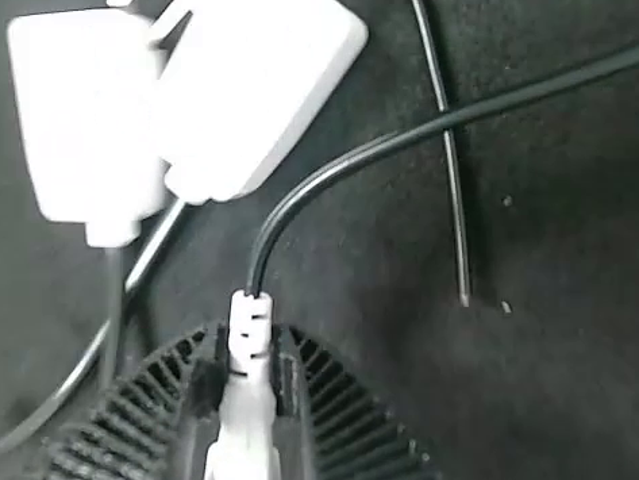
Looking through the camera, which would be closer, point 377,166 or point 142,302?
point 377,166

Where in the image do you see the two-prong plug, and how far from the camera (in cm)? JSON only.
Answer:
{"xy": [242, 441], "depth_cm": 12.4}

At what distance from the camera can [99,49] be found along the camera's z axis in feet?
0.476

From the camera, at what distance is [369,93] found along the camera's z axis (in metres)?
0.146

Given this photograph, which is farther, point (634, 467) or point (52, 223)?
point (52, 223)

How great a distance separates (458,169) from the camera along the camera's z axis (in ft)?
0.470

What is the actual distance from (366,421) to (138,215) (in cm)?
8.7

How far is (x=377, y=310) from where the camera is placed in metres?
0.157

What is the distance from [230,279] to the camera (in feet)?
0.552

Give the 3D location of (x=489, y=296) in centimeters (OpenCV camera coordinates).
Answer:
(4.0, 1.3, 14.7)

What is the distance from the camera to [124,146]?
5.92 inches

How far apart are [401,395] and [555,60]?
0.087m

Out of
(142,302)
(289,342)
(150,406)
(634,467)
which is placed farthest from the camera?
(142,302)

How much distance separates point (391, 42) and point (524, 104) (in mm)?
33

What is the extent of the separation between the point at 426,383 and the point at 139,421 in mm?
83

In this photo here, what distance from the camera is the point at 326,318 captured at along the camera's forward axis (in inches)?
6.37

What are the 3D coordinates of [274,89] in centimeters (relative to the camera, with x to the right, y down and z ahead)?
(-1.0, -3.3, 13.5)

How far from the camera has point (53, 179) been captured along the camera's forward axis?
0.155 meters
